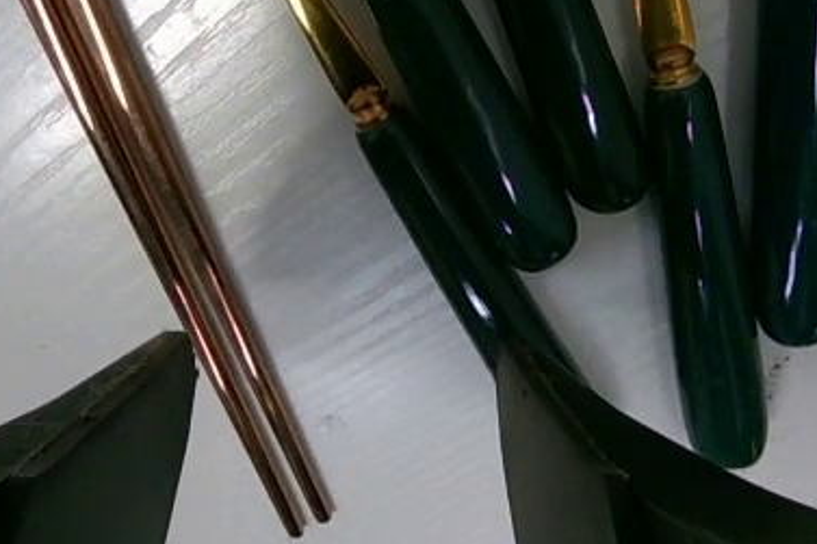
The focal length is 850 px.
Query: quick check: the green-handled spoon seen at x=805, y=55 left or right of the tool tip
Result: I'd say right.
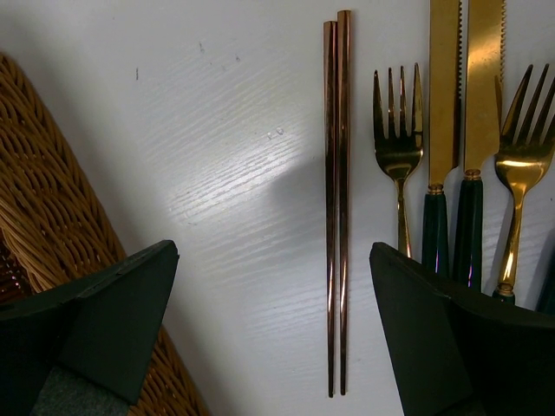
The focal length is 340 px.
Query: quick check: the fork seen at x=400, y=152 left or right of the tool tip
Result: I'd say right.
